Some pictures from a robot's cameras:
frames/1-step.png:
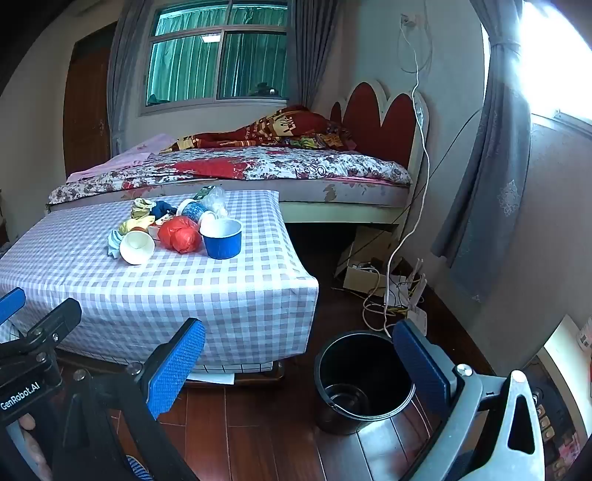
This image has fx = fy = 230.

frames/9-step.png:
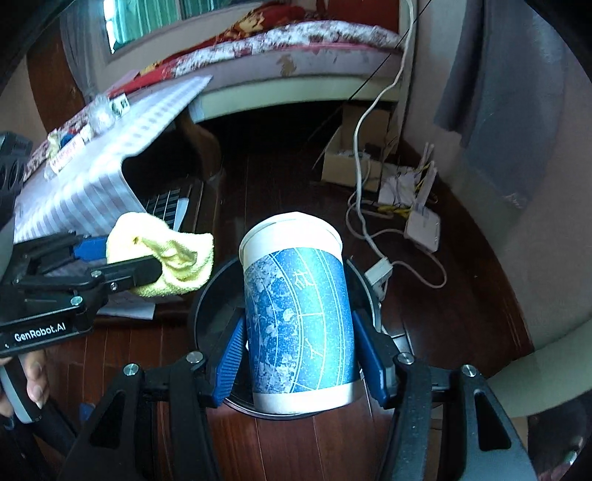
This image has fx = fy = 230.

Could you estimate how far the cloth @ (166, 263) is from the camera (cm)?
13.4

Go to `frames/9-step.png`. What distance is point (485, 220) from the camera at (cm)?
48.8

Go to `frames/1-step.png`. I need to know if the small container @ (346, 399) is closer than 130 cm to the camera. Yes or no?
yes

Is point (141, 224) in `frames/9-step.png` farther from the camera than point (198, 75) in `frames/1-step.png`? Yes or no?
no

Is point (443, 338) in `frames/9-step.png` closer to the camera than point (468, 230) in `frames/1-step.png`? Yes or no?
yes

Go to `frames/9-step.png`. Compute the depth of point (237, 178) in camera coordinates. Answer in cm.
83.1

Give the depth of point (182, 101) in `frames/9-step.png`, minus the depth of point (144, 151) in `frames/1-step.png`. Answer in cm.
-102.9

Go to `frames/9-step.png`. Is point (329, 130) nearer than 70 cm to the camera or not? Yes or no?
no

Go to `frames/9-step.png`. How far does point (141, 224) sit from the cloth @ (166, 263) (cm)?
3.5

